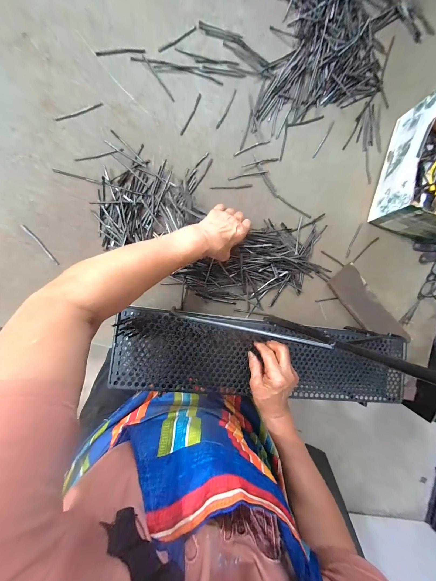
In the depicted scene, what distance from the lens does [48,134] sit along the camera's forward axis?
408 mm

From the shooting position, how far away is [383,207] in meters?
0.486

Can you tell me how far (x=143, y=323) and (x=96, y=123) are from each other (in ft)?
1.372

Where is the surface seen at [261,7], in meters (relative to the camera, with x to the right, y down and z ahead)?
(0.100, -0.643, 0.468)

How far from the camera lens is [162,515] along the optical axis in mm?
190

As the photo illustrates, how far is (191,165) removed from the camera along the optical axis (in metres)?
0.454

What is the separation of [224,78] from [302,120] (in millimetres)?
204

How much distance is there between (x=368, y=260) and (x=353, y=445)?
111.1cm

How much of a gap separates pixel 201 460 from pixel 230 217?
36.2cm

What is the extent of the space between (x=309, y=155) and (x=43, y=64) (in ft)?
1.948

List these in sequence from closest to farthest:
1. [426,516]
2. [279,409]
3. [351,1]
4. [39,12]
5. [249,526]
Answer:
[249,526], [279,409], [39,12], [351,1], [426,516]

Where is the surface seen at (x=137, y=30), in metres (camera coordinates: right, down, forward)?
(-0.168, -0.540, 0.428)

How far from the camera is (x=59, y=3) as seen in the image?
0.405 meters

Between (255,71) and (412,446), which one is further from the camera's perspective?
(412,446)

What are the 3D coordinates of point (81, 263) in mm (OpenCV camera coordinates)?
(-169, -33, 255)

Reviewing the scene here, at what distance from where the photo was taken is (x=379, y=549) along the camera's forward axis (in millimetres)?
903

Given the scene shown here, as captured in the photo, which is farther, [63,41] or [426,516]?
[426,516]

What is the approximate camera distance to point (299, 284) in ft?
1.641

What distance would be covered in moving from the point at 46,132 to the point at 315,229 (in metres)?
0.607

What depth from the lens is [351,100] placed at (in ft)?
1.678

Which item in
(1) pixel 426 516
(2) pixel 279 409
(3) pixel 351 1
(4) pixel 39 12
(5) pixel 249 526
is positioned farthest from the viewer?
(1) pixel 426 516

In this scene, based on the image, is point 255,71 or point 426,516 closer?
point 255,71

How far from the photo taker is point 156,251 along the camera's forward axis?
0.962 feet
